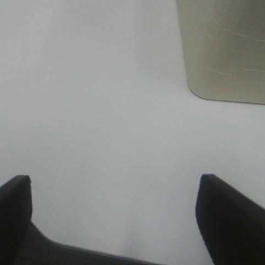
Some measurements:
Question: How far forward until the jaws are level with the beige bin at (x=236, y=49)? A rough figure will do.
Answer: 24 cm.

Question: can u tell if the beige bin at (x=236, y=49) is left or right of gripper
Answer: Right.

